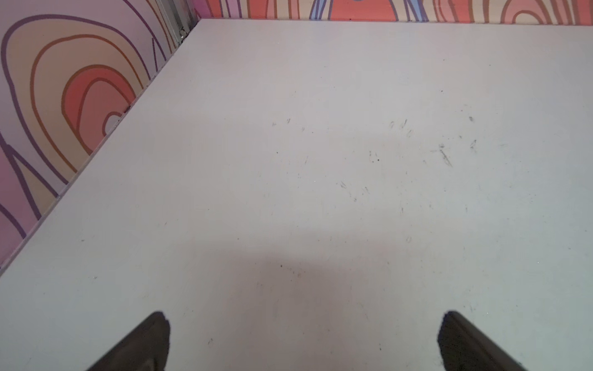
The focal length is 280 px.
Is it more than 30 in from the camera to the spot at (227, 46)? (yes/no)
no
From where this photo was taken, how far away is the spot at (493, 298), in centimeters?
16.4 cm
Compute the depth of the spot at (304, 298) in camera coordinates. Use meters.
0.176 m
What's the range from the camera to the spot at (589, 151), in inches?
8.3 in
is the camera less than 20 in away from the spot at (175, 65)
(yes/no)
yes
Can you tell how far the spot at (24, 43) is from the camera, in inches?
10.0 in
